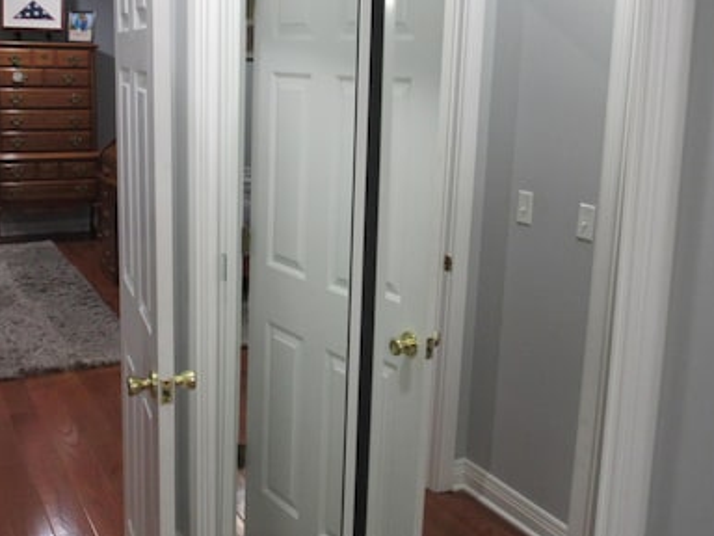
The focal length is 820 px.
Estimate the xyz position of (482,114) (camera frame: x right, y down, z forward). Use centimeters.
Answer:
(27, -34, 178)

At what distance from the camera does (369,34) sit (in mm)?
1607

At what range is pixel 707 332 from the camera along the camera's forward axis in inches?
32.3

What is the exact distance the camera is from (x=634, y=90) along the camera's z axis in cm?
85

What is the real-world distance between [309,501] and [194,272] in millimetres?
675

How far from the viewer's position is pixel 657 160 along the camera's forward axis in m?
0.83

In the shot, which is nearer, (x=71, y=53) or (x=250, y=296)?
(x=250, y=296)

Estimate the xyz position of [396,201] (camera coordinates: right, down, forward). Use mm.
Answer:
(85, -142, 1750)

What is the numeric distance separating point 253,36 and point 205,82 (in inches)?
7.1

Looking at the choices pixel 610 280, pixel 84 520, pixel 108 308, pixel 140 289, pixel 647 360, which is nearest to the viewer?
pixel 647 360

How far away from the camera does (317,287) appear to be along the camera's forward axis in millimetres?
2059

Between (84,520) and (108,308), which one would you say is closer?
(84,520)

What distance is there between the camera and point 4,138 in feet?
21.0

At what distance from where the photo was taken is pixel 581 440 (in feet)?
5.49

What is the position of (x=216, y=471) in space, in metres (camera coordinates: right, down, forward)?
(-0.40, 0.58, 2.38)

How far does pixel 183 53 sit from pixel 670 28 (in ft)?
5.26

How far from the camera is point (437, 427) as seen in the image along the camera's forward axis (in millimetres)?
1999

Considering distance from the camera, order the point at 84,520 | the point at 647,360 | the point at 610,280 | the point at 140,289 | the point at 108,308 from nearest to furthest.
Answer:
the point at 647,360, the point at 610,280, the point at 140,289, the point at 84,520, the point at 108,308

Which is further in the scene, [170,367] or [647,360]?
[170,367]

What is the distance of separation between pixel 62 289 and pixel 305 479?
3706 mm

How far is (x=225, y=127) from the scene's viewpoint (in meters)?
2.12

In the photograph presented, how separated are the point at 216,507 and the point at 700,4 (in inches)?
79.9

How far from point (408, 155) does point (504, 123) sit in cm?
23
